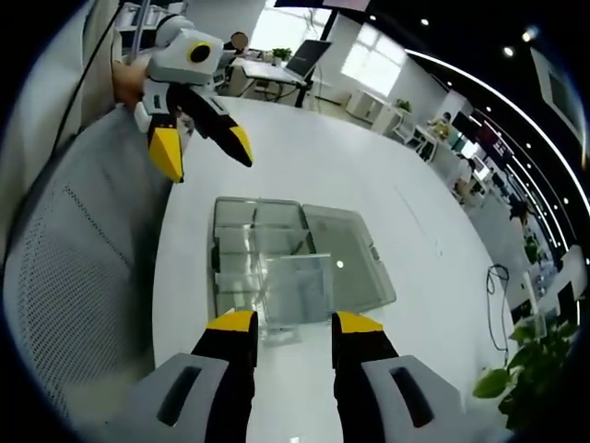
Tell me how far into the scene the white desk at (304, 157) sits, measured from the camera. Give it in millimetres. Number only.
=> 459
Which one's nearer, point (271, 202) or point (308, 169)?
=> point (271, 202)
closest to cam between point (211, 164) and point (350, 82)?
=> point (211, 164)
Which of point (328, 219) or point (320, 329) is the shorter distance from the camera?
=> point (320, 329)
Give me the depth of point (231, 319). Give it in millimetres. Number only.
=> 93
